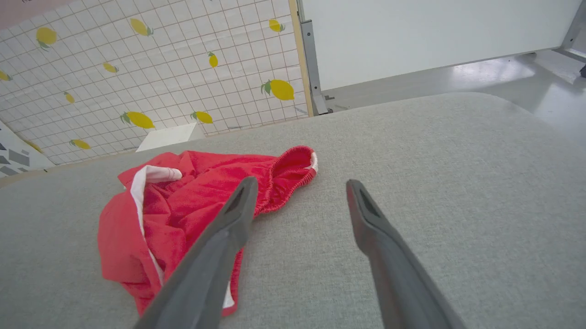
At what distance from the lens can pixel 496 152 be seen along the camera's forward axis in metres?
0.262

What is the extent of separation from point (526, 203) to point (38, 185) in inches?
29.06

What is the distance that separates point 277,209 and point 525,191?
9.84 inches

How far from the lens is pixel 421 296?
0.056m

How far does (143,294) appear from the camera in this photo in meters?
0.189

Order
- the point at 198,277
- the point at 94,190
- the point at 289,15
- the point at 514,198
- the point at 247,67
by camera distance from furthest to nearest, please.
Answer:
the point at 247,67, the point at 289,15, the point at 94,190, the point at 514,198, the point at 198,277

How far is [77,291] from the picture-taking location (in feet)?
0.728

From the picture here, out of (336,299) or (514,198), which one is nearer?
(336,299)

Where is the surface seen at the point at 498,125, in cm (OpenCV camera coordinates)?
(27.7, -5.1, 29.8)

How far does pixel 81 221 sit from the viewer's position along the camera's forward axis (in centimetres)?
29.7

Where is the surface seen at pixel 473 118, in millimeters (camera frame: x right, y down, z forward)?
(256, -65, 316)

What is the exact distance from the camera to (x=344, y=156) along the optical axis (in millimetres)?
294

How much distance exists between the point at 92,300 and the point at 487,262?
360 millimetres

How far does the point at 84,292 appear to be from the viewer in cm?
22.0

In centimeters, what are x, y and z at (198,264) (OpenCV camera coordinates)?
(-2.7, 2.9, 6.5)

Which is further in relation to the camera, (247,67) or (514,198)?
(247,67)

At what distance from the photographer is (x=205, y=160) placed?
1.043 ft

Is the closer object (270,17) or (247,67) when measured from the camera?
(270,17)

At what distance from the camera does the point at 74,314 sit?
20.6cm

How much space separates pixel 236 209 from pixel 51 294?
0.298m

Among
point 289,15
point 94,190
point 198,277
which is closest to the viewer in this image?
point 198,277

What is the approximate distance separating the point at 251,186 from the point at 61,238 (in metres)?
0.348

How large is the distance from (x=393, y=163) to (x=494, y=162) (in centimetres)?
11.0
